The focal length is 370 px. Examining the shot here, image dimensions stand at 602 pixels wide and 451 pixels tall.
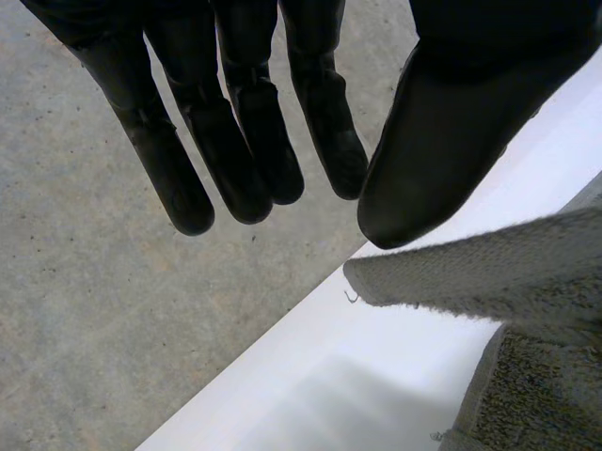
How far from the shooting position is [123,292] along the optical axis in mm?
403

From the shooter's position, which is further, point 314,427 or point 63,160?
point 63,160

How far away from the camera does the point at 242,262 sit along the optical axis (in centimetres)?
45.1

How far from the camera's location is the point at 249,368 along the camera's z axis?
39.0 cm

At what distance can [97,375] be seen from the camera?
0.39 m

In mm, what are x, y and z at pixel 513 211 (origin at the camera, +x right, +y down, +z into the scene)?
(191, -15, 332)

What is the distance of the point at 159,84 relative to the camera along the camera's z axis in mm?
438

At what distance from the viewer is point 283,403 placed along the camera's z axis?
0.966 ft

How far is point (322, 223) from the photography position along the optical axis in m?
0.49

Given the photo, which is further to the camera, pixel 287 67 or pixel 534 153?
pixel 287 67

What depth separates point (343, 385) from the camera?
269 millimetres

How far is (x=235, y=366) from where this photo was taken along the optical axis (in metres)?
0.42

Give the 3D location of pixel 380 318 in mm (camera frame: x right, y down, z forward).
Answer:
(67, 78, 316)

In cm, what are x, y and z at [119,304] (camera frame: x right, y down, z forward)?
(-19.8, 8.3, 40.1)

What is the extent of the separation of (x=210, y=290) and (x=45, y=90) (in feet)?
0.93

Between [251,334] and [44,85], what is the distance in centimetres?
36.0

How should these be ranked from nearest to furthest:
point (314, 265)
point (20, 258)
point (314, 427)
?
point (314, 427) → point (20, 258) → point (314, 265)

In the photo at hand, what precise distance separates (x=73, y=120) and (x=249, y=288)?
0.27 meters

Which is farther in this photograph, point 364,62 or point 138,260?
point 364,62

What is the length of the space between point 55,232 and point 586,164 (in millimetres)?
520

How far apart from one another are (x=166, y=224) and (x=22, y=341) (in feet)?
0.60

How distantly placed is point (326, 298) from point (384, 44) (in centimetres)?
39.6

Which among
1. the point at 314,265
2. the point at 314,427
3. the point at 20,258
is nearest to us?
the point at 314,427
